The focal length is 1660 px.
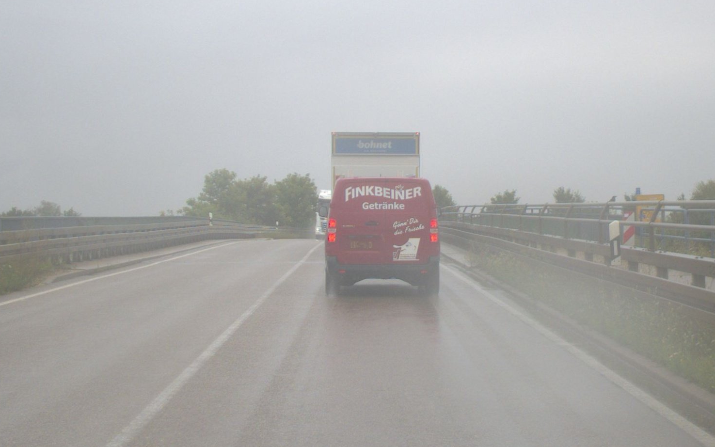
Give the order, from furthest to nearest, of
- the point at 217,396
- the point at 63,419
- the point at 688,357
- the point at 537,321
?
the point at 537,321 > the point at 688,357 > the point at 217,396 > the point at 63,419

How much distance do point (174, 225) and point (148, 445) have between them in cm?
4447

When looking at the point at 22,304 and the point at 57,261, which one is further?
the point at 57,261

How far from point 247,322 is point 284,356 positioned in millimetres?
4094

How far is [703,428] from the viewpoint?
11.0 m

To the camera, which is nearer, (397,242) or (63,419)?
(63,419)

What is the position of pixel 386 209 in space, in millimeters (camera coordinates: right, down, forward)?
(440, -222, 25581)

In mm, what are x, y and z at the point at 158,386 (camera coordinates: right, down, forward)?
(-1609, 1309, 13482)

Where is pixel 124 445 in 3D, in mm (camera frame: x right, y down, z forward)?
(-1428, 1351, 10198)

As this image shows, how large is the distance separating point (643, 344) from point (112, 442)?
717 centimetres

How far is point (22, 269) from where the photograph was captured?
29.0 metres

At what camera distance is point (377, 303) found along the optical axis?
25559 millimetres

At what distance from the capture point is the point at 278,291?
2737cm

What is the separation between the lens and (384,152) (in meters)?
46.9

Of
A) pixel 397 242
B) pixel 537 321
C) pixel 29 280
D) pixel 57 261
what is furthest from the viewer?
pixel 57 261

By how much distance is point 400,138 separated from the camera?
154 ft

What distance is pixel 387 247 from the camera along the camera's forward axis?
84.7ft

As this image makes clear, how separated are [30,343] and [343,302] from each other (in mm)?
8396

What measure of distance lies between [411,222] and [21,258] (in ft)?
24.8

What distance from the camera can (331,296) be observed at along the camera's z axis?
25.9m

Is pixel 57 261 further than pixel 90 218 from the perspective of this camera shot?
No

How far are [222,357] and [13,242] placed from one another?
1553 cm

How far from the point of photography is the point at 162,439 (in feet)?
34.3
